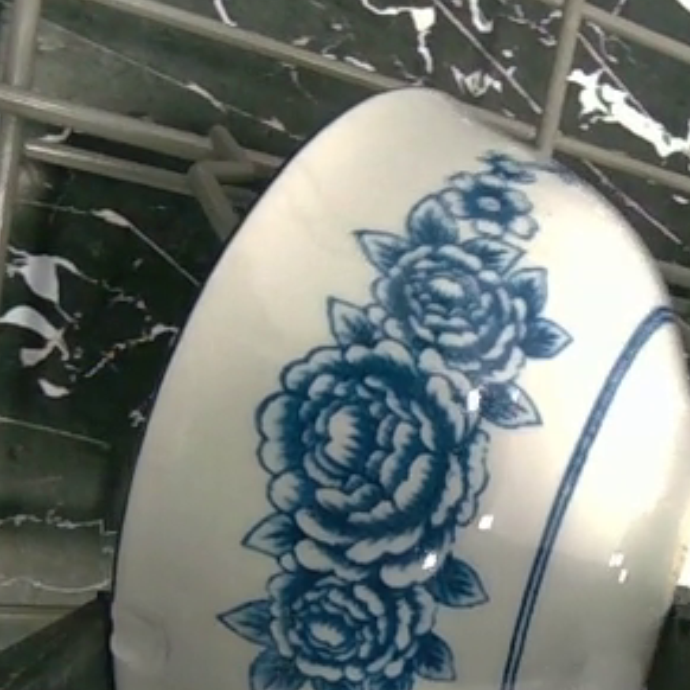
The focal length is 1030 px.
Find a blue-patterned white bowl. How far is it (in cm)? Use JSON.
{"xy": [432, 487], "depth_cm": 11.5}
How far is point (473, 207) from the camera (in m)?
0.121
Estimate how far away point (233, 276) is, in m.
0.114
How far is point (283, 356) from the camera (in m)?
0.113
